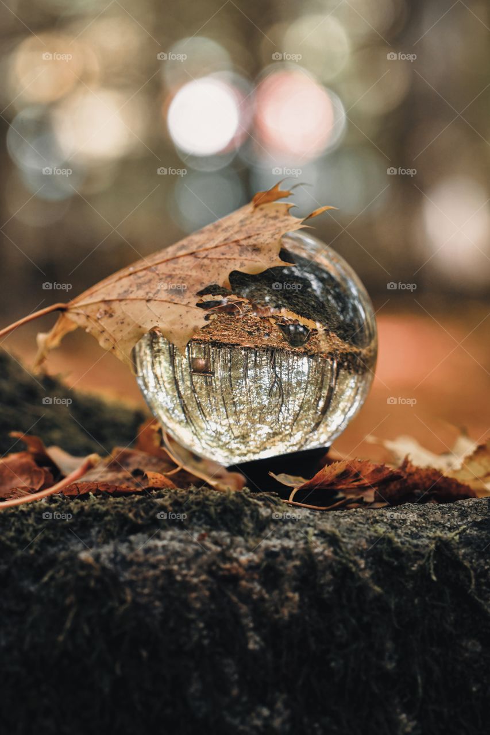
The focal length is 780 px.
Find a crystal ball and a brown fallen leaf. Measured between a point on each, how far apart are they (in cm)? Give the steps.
Crystal ball: pixel (267, 359), depth ≈ 25.2 cm
Brown fallen leaf: pixel (374, 486), depth ≈ 26.7 cm
Offset across the image ≈ 5.7 cm
Depth offset = 26.7 − 25.2 = 1.5 cm
Total distance = √(offset across the image² + depth offset²) = √(5.7² + 1.5²) = 5.9 cm
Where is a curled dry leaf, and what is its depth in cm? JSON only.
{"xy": [182, 267], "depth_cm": 24.9}
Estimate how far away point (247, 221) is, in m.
0.255
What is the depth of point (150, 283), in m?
0.249
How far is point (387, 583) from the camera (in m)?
0.208
